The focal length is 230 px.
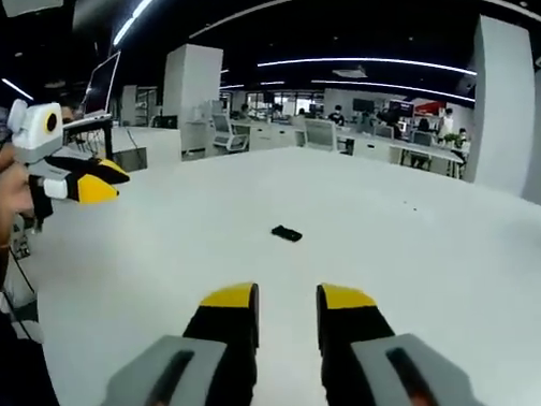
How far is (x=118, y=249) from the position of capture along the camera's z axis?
0.834 ft

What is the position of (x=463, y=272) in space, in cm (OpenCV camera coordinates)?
(25.9, 10.3, 21.6)

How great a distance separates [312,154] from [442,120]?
15.755 feet

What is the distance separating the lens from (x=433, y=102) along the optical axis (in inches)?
151.54

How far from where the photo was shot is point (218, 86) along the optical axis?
4.828 meters

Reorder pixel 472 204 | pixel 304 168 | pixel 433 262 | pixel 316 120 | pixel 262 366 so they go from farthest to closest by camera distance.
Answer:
pixel 316 120 → pixel 304 168 → pixel 472 204 → pixel 433 262 → pixel 262 366

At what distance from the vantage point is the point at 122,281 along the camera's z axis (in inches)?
7.96

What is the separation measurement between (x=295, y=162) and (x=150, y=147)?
1.732 m

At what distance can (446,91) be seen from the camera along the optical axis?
3579mm

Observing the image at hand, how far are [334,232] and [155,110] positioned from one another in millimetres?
6167

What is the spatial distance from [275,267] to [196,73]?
538.1 centimetres

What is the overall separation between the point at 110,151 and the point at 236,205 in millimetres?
862

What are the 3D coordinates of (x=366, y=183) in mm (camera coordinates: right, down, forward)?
(275, -55, 607)

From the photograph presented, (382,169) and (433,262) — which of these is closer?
(433,262)

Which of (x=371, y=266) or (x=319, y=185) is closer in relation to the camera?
(x=371, y=266)

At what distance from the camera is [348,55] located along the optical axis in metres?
4.054

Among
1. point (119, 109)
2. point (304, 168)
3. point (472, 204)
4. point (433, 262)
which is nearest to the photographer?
point (433, 262)

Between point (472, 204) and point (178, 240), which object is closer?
point (178, 240)

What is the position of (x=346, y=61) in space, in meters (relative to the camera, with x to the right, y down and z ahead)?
(1.711, -3.282, 4.314)

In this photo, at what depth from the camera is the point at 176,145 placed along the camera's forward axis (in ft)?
7.008

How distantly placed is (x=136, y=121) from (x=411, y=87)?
6.851 metres

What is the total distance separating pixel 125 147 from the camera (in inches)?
67.91

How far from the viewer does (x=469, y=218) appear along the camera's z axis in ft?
1.228
